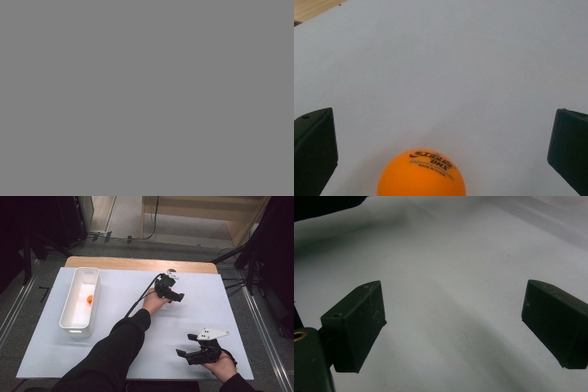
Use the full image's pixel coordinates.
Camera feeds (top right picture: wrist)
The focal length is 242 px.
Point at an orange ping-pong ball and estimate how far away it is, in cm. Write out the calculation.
Location: (421, 195)
Endpoints: (377, 195), (465, 195)
Apparent span = 465 - 377 = 88 px
Actual span: about 3.8 cm
Distance = focal length * actual span / apparent span = 242 * 3.8 / 88 = 10.4 cm
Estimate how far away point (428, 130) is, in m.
0.151
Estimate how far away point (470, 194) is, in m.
0.133
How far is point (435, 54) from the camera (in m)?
0.185
